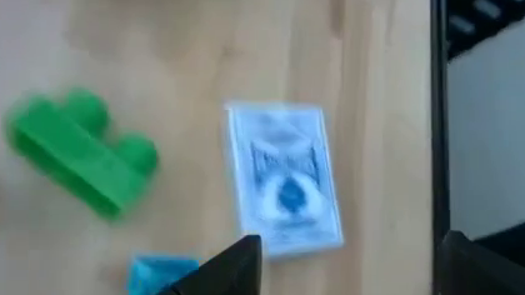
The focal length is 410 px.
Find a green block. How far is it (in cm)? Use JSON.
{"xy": [84, 149], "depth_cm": 18.3}
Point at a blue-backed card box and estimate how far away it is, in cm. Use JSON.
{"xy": [283, 180], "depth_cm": 24.5}
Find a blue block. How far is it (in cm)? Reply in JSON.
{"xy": [159, 278], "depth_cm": 19.6}
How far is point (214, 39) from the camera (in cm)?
26.3
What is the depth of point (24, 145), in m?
0.183
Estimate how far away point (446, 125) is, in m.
0.358
